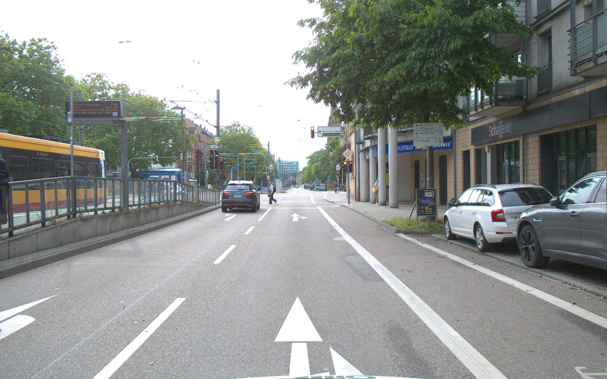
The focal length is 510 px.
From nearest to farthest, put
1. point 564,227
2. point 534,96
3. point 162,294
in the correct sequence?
point 162,294
point 564,227
point 534,96

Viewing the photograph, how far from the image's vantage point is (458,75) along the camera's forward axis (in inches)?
738

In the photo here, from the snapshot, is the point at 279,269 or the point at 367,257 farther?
the point at 367,257

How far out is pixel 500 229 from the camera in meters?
10.9

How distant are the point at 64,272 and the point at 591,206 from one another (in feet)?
27.9

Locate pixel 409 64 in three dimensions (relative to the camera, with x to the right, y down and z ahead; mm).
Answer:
(2841, -3276, 14353)

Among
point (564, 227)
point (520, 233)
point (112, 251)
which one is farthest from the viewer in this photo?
point (112, 251)

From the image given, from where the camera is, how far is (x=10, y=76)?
187ft

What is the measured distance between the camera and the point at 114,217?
14.2m

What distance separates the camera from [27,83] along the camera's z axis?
60.5m

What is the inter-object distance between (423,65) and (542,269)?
728cm

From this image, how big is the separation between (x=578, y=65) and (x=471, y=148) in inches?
482

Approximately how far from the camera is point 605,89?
14.9m

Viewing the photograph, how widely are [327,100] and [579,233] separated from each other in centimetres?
1201

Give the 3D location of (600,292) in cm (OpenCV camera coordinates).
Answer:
(415, 144, 725)

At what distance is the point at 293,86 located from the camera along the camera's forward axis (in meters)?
18.9

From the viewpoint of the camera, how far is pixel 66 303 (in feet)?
21.1

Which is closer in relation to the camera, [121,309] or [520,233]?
[121,309]

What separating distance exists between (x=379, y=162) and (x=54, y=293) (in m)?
27.1

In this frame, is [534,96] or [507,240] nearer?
[507,240]

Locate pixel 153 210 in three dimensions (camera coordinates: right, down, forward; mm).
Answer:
(-5498, 817, 18068)

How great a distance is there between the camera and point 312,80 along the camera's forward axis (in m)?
17.5

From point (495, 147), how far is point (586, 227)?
17.2m
